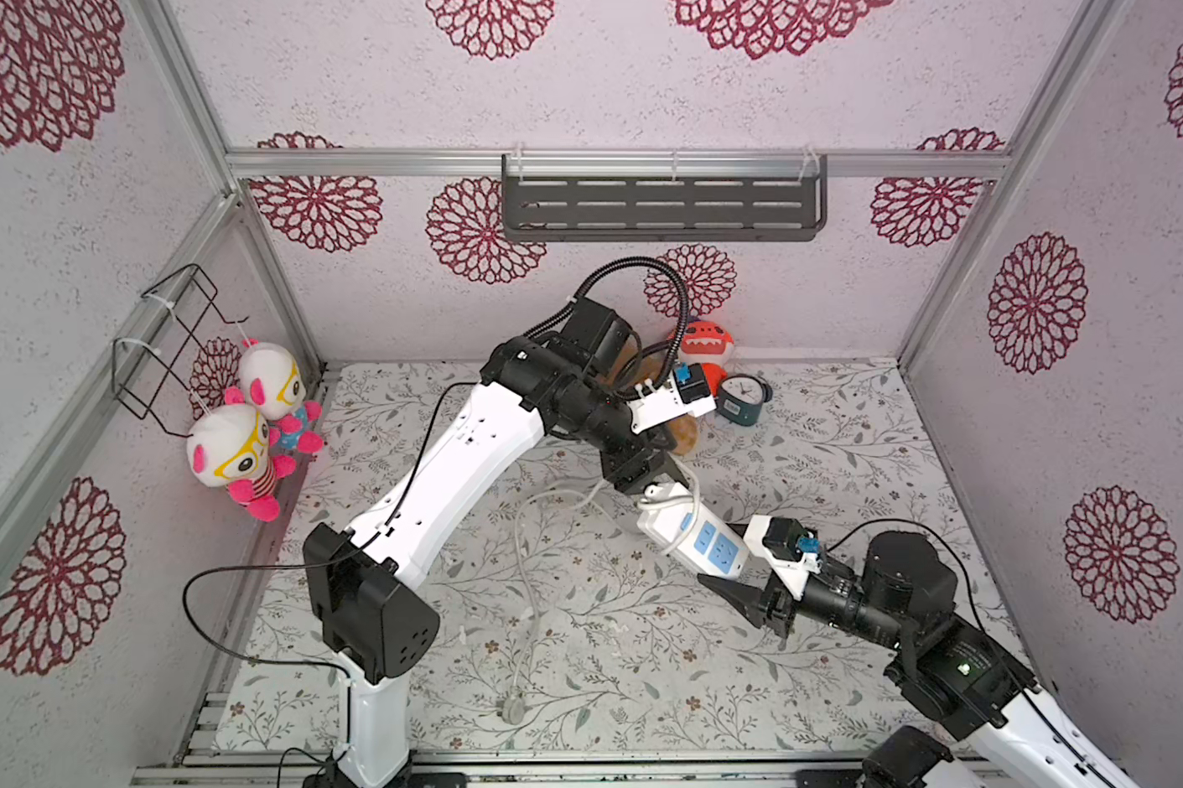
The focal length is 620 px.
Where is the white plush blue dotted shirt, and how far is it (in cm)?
(272, 381), 94.9 cm
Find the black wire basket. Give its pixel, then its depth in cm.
(150, 362), 76.4 cm
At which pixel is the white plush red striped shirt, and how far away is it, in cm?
(228, 446), 86.2 cm
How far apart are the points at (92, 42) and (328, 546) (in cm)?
68.3
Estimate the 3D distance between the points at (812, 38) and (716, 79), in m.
0.13
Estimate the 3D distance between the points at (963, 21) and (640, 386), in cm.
68.1
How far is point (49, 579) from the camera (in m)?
0.66
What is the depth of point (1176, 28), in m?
0.71
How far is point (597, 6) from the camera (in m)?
0.80
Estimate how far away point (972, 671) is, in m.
0.52
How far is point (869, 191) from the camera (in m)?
1.01
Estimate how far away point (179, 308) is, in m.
0.82
